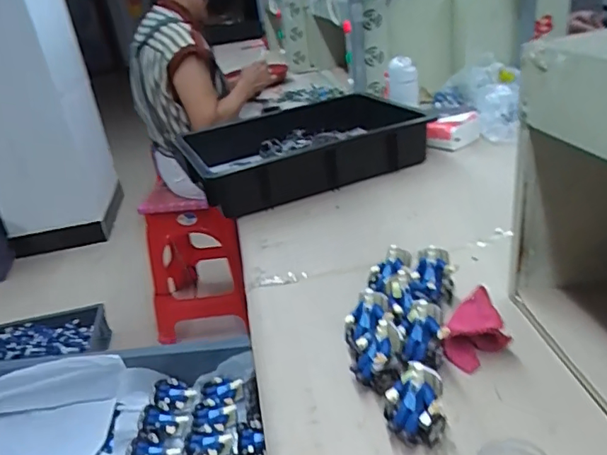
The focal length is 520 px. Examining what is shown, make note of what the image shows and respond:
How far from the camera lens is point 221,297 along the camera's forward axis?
1.821 meters

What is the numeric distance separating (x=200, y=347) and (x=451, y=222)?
0.495 meters

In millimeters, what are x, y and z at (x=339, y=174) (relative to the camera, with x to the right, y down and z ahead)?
(66, -98, 975)

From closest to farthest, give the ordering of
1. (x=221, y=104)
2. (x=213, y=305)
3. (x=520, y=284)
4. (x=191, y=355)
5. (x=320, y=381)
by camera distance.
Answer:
1. (x=320, y=381)
2. (x=520, y=284)
3. (x=191, y=355)
4. (x=221, y=104)
5. (x=213, y=305)

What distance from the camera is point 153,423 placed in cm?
71.8

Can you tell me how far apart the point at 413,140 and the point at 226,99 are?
879mm

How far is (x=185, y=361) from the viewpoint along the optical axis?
2.584ft

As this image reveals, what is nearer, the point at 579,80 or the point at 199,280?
the point at 579,80

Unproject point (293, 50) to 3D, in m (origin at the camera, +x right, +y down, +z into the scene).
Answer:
(-0.045, -0.771, 2.282)

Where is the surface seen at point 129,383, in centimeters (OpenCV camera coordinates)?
(-25.9, 23.4, 78.3)

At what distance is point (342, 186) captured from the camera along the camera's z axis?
3.283 ft

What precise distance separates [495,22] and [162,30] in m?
1.041

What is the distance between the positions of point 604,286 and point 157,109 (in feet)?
4.384

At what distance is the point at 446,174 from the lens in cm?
101.0

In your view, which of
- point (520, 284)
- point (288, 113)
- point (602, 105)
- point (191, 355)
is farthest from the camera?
point (288, 113)

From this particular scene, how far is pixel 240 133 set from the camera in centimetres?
118.8

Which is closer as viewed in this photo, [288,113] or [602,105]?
[602,105]

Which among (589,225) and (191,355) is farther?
(191,355)

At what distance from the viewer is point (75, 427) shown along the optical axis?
757 millimetres

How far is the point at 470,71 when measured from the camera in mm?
1349

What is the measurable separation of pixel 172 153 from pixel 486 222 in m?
1.056

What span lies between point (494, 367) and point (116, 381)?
543mm

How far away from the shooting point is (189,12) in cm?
184.3
